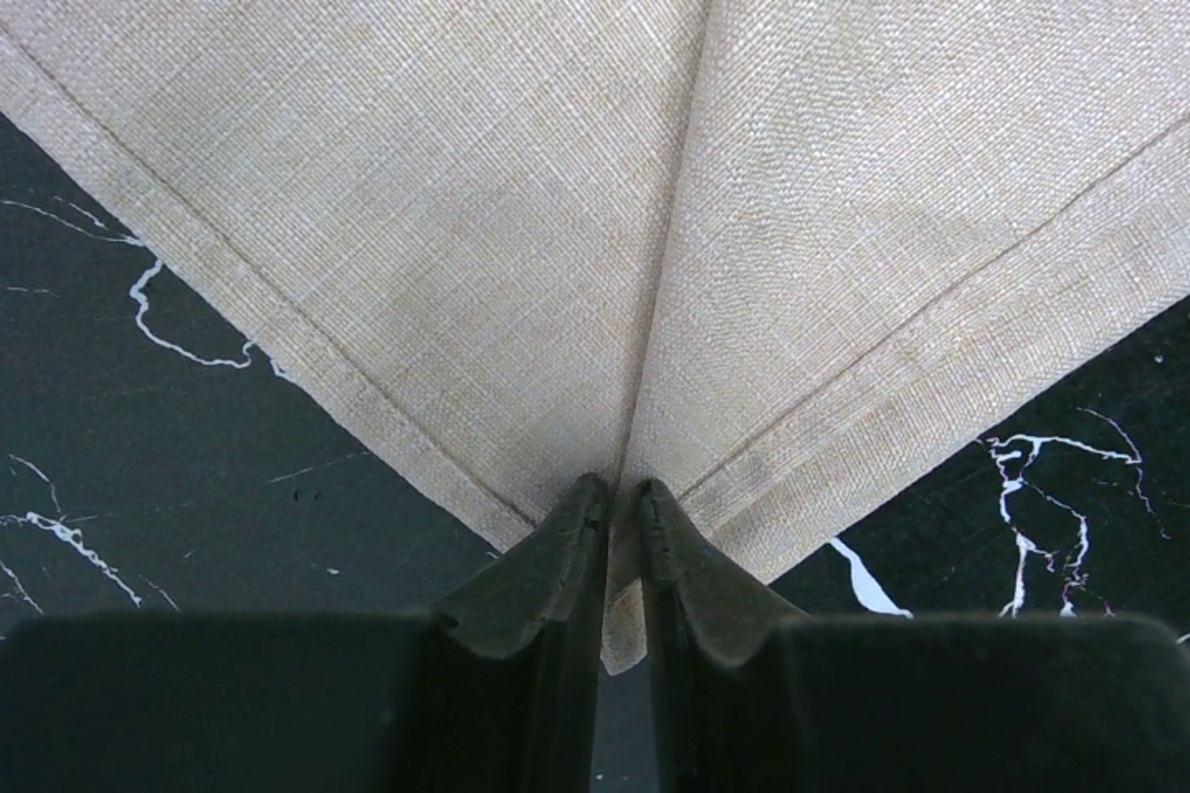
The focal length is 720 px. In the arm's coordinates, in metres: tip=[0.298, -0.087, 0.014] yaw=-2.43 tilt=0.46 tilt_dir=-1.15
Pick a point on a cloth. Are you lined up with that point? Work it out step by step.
Cloth: pixel (694, 243)
Where the gripper would land: (620, 488)
Gap right in the image ≈ 0.013 m
Gap up in the image ≈ 0.051 m
Image right, in the arm's axes = (cos(yaw), sin(yaw)) = (cos(-2.43), sin(-2.43)) = (-0.757, -0.653)
Image up, in the arm's axes = (-sin(yaw), cos(yaw)) = (0.653, -0.757)
Move = gap right * image right + gap up * image up = 0.013 * (-0.757, -0.653) + 0.051 * (0.653, -0.757) = (0.023, -0.047) m
Goal = tip + move = (0.298, -0.087) + (0.023, -0.047) = (0.321, -0.134) m
Length of the move = sqrt(0.023^2 + (-0.047)^2) = 0.052 m
Lined up (within 0.02 m)? 0.052 >= 0.02, so no
